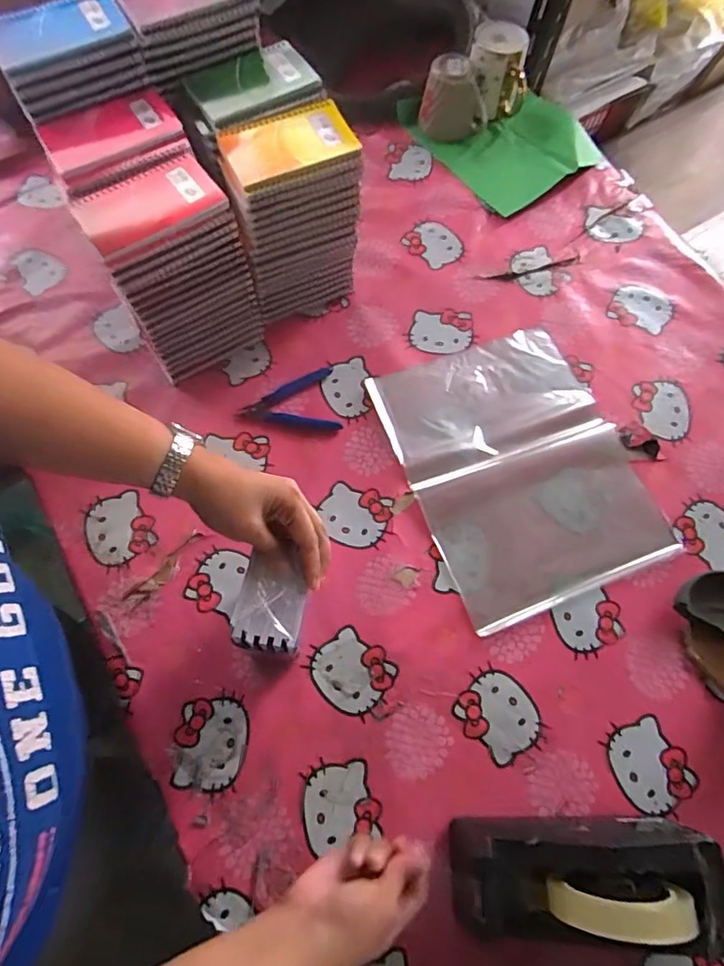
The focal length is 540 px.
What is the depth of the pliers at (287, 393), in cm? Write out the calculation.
Edges: (239, 412), (342, 428)
Real size parallel to the image plane ≈ 13.0 cm
Size in the image = sqrt((342 - 239)^2 + (428 - 412)^2) = 104 px
Distance from the camera = focal length * real size / size in the image = 540 * 13.0 / 104 = 67.5 cm
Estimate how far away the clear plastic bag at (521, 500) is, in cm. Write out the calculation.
Edges: (468, 349), (579, 596)
Real size parallel to the image plane ≈ 32.0 cm
Size in the image = sqrt((579 - 468)^2 + (596 - 349)^2) = 271 px
Distance from the camera = focal length * real size / size in the image = 540 * 32.0 / 271 = 63.8 cm
